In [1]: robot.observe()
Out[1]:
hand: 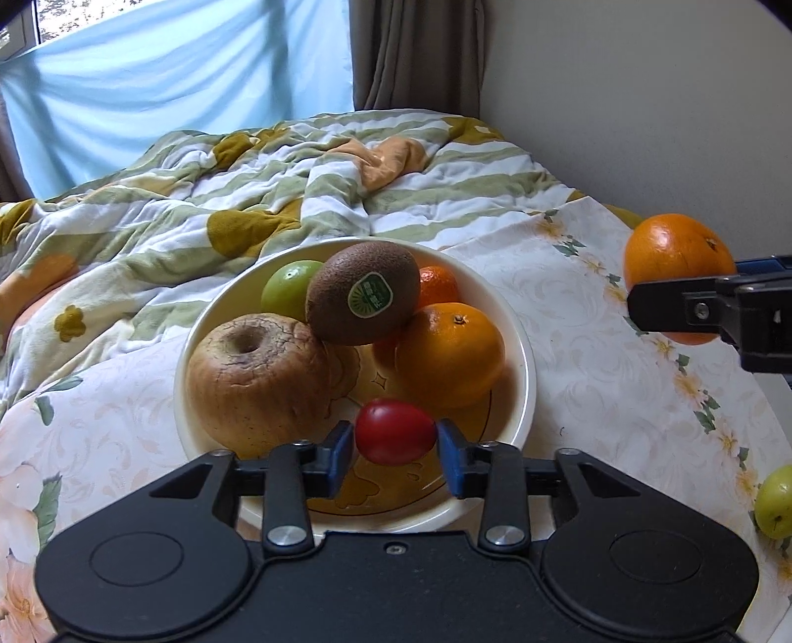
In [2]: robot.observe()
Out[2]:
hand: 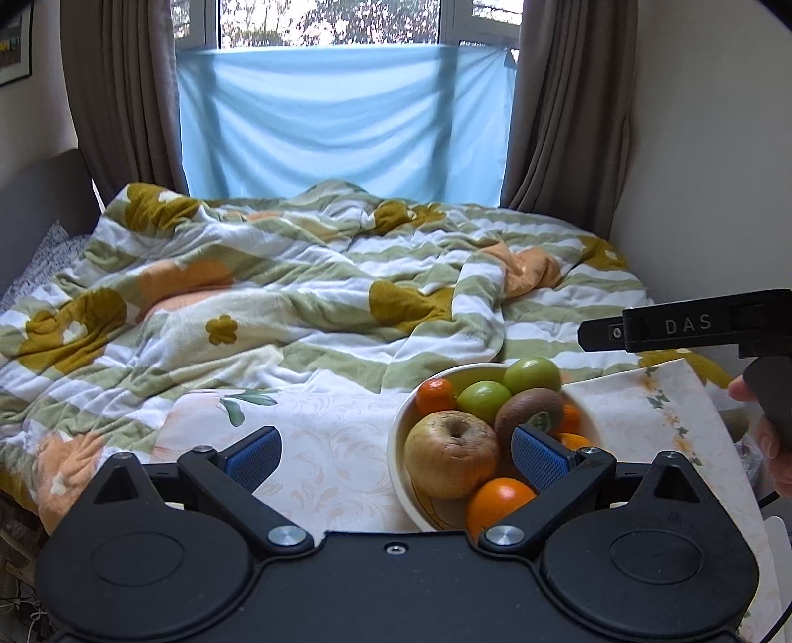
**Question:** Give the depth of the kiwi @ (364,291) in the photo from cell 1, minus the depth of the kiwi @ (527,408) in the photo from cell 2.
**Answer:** -9.6 cm

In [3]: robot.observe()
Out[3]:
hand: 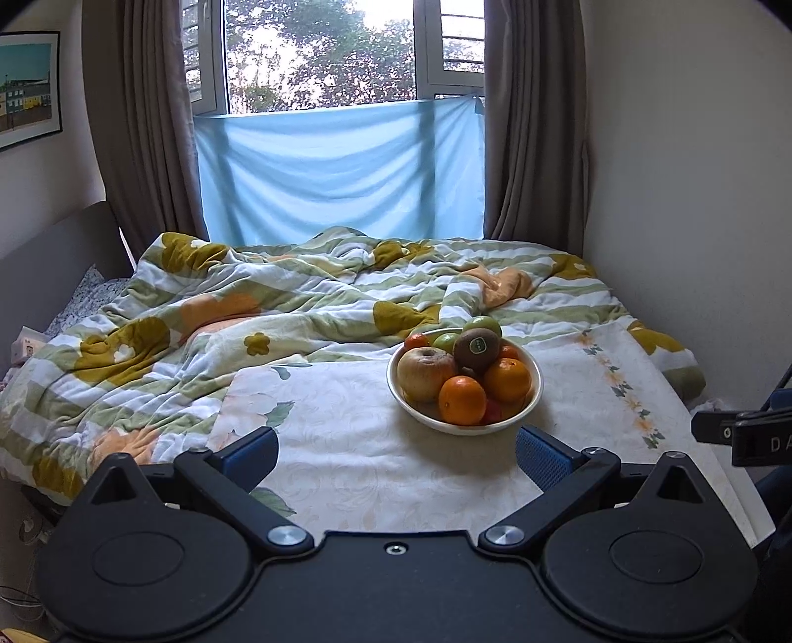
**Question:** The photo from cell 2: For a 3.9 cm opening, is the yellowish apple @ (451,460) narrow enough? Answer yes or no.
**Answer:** no

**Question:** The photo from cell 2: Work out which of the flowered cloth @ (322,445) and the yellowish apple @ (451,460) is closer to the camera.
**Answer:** the yellowish apple

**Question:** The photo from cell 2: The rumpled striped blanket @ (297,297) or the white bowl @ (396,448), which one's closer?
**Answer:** the white bowl

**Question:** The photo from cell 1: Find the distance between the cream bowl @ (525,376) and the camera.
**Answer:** 18.3 cm

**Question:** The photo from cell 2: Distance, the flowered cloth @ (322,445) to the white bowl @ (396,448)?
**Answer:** 7.5 cm

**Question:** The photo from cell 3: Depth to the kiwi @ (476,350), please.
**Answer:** 42.3 cm

